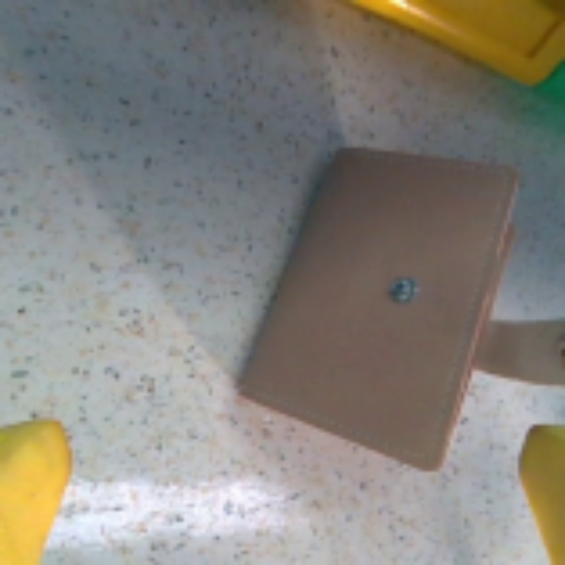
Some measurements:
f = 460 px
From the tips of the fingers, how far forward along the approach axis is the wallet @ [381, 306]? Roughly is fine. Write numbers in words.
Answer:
Seven centimetres.
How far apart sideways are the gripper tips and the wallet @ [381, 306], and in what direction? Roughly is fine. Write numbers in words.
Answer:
Three centimetres right.
